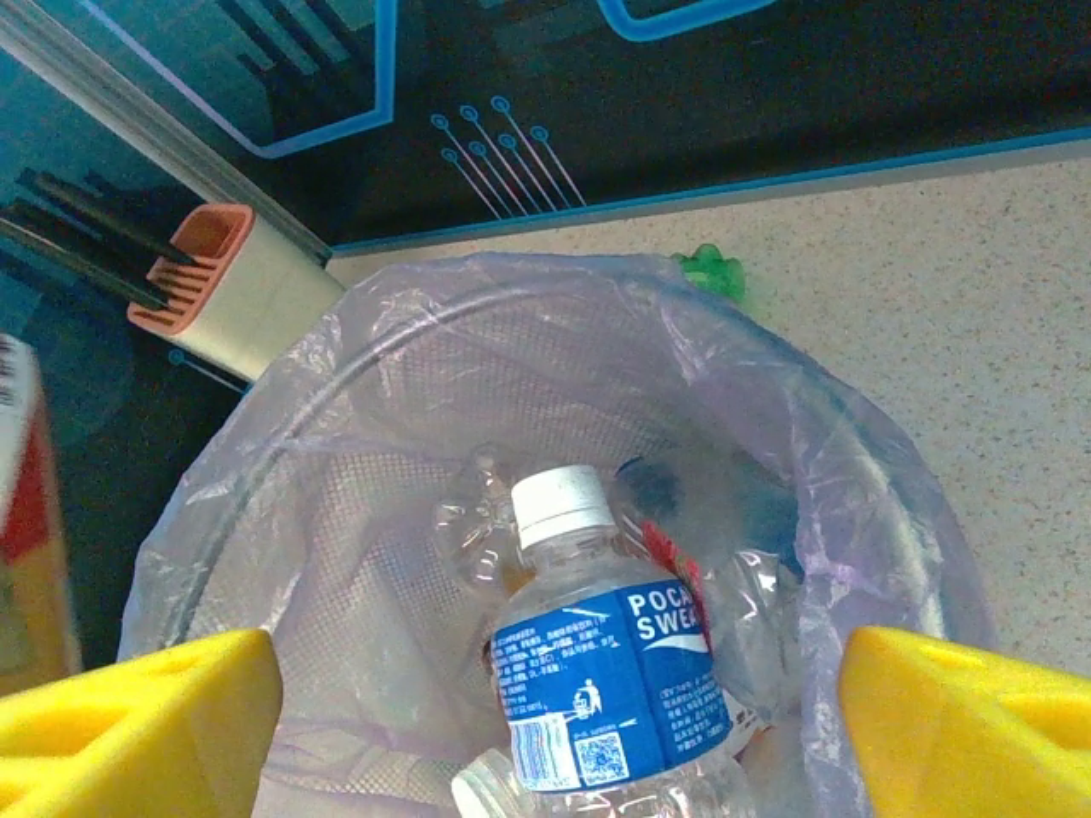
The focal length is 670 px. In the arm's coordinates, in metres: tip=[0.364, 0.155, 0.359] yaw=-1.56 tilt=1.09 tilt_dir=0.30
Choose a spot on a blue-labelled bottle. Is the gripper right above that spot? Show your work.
Blue-labelled bottle: at (611, 697)
Going straight down, the gripper lands at: (873, 779)
Error right in the image ≈ -0.029 m
Error up in the image ≈ 0.009 m
Image right, in the arm's axes = (cos(yaw), sin(yaw)) = (cos(-1.56), sin(-1.56)) = (0.011, -1.000)
Image up, in the arm's axes = (-sin(yaw), cos(yaw)) = (1.000, 0.011)
Move = error right * image right + error up * image up = -0.029 * (0.011, -1.000) + 0.009 * (1.000, 0.011) = (0.009, 0.029) m
Target = tip + move = (0.364, 0.155) + (0.009, 0.029) = (0.373, 0.184) m
Distance to move = sqrt(0.009^2 + 0.029^2) = 0.030 m
Lined up (within 0.02 m)? 0.030 >= 0.02, so no
